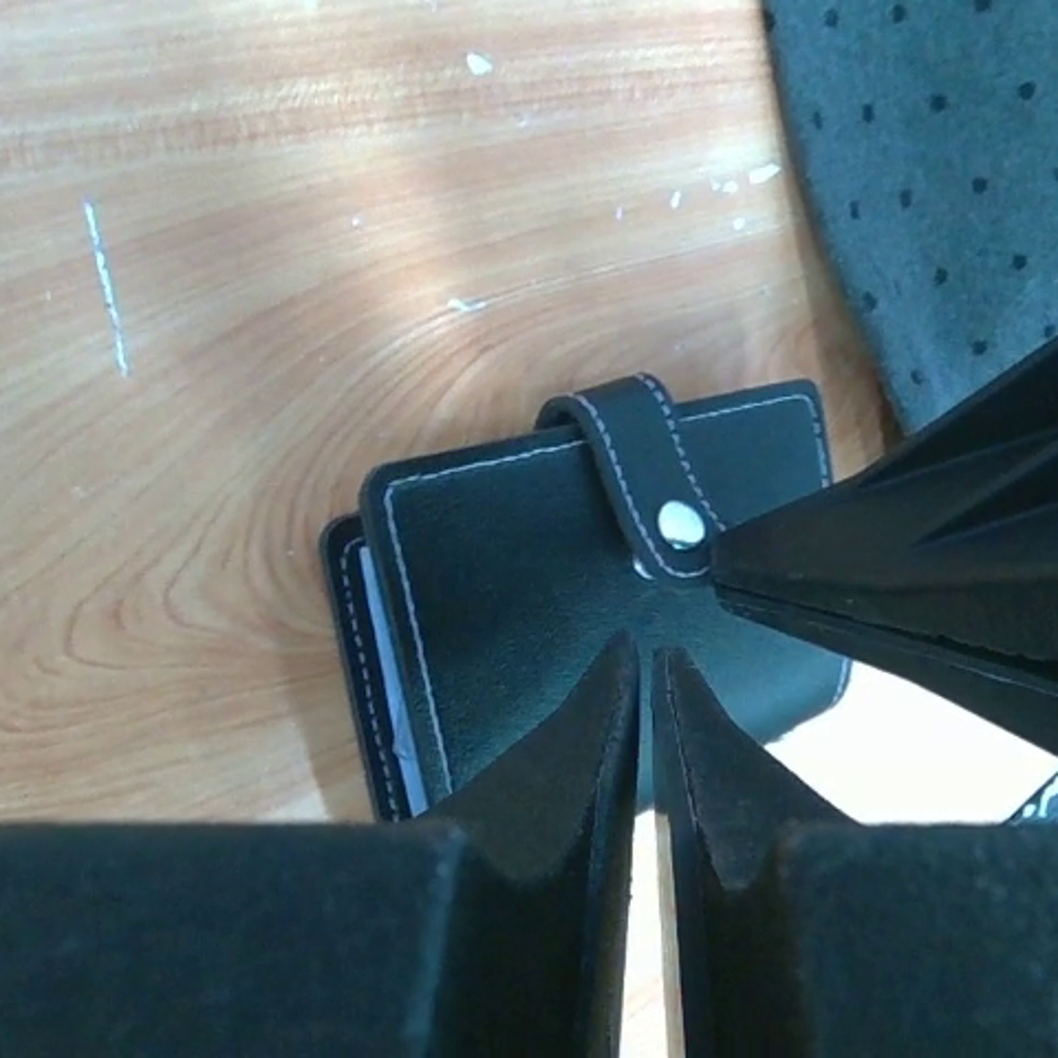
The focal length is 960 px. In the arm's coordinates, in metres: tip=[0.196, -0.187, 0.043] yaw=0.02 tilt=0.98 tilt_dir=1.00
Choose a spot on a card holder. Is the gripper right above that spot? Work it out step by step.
Card holder: at (525, 541)
Where the gripper would land: (573, 635)
Gap right in the picture ≈ -0.010 m
Gap up in the picture ≈ 0.017 m
Picture right, in the arm's axes = (cos(yaw), sin(yaw)) = (cos(0.02), sin(0.02)) = (1.000, 0.020)
Picture up, in the arm's axes = (-sin(yaw), cos(yaw)) = (-0.020, 1.000)
Move = gap right × picture right + gap up × picture up = -0.010 × (1.000, 0.020) + 0.017 × (-0.020, 1.000) = (-0.010, 0.017) m
Target = tip + move = (0.196, -0.187) + (-0.010, 0.017) = (0.186, -0.170) m
Length of the move = √((-0.010)² + 0.017²) = 0.01972 m
Lined up (within 0.02 m)? 0.01972 < 0.02, so yes
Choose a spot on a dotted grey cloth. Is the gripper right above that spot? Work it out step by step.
Dotted grey cloth: at (1019, 131)
Where the gripper would land: (573, 635)
Gap right in the picture ≈ 0.129 m
Gap up in the picture ≈ 0.109 m
Picture right, in the arm's axes = (cos(yaw), sin(yaw)) = (cos(0.02), sin(0.02)) = (1.000, 0.020)
Picture up, in the arm's axes = (-sin(yaw), cos(yaw)) = (-0.020, 1.000)
Move = gap right × picture right + gap up × picture up = 0.129 × (1.000, 0.020) + 0.109 × (-0.020, 1.000) = (0.127, 0.112) m
Target = tip + move = (0.196, -0.187) + (0.127, 0.112) = (0.323, -0.075) m
Length of the move = √(0.127² + 0.112²) = 0.169 m
Lined up (within 0.02 m)? 0.169 ≥ 0.02, so no
